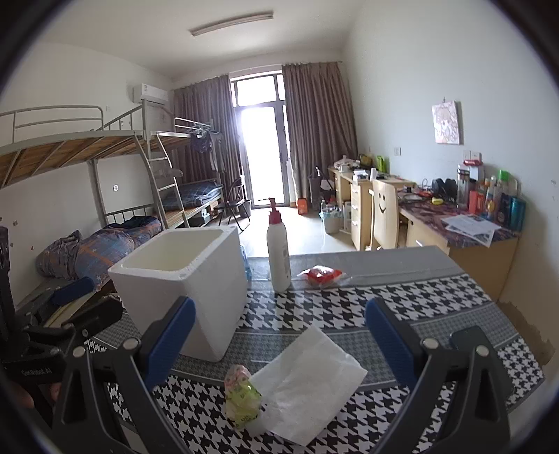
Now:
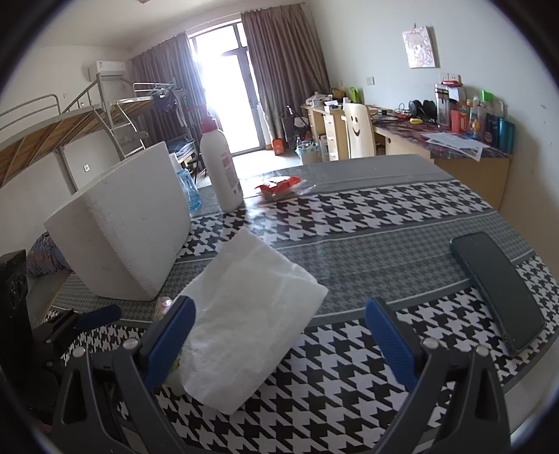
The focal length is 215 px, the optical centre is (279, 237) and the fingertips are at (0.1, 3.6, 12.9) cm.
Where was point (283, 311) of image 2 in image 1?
[341, 384]
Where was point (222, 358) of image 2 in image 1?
[302, 413]
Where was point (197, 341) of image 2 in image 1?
[281, 402]
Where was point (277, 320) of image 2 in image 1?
[337, 389]
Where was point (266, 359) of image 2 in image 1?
[331, 413]
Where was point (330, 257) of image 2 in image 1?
[364, 345]
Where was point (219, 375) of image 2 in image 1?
[301, 423]
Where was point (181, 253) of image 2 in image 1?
[240, 324]
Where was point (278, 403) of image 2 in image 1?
[328, 440]
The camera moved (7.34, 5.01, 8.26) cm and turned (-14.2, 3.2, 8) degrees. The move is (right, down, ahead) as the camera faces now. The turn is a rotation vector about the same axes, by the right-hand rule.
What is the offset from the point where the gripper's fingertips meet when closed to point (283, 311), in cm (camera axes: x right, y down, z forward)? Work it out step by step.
Match in image 1: (341, 384)
Lens distortion: too large to triangulate
Depth by eye: about 14.6 cm
Right of the camera: about 0.3 cm
Down from the camera: about 5.2 cm
Offset = (right, down, depth) - fingertips = (0.3, 5.2, 14.6) - (0.1, 3.6, 12.9) = (0.2, 1.6, 1.7) cm
Between the fingers? no
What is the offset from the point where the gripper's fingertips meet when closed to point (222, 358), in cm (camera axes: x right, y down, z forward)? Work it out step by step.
Match in image 1: (302, 413)
Lens distortion: too large to triangulate
Depth by eye: about 12.4 cm
Right of the camera: about -3.9 cm
Down from the camera: about 8.1 cm
Offset = (right, down, depth) - fingertips = (-3.9, 8.1, 12.4) - (0.1, 3.6, 12.9) = (-4.0, 4.5, -0.5) cm
Between the fingers? no
